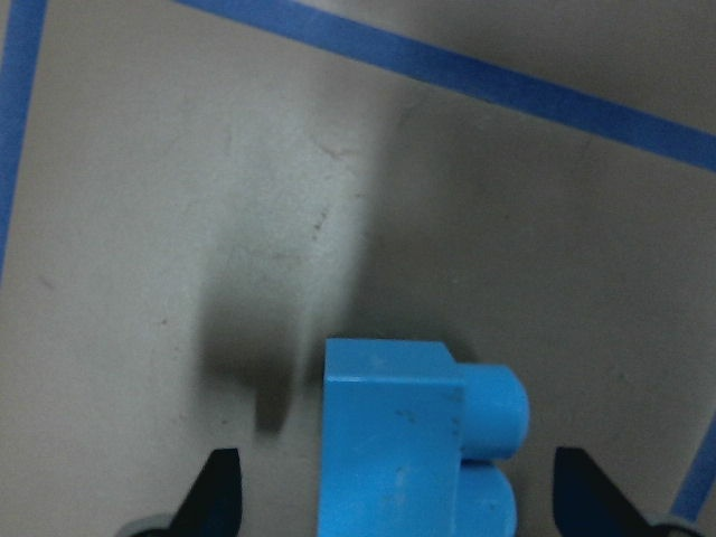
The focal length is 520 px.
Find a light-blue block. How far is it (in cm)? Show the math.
Pixel: (418, 422)
Endpoints: (322, 437), (521, 444)
Size in pixels = √((521 − 322)² + (444 − 437)²) = 199 px
Actual size ≈ 5.5 cm
Depth = focal length × actual size ÷ size in pixels = 520 × 5.5 ÷ 199 = 14.4 cm
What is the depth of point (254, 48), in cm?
14.8
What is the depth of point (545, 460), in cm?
17.3
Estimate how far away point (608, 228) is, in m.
0.16
